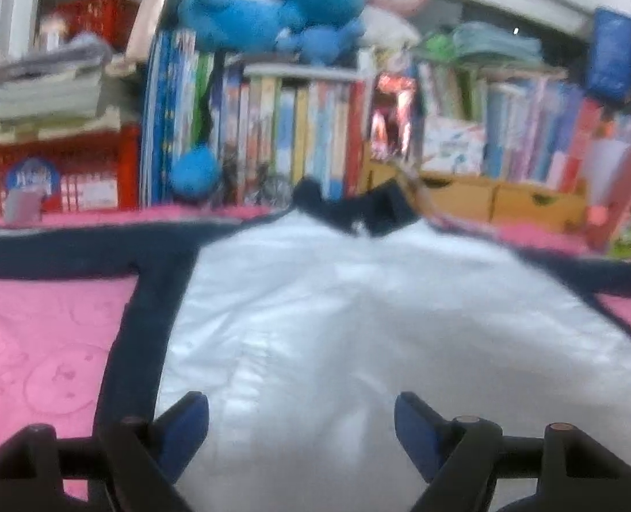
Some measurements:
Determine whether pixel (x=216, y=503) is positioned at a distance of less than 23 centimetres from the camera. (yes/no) yes
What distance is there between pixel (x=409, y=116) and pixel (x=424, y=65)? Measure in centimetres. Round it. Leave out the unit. 11
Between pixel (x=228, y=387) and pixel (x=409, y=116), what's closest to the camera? pixel (x=228, y=387)
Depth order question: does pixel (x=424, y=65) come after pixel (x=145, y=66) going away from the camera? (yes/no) yes
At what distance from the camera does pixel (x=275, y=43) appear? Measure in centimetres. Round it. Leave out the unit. 64
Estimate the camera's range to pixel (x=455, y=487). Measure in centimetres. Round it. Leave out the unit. 7
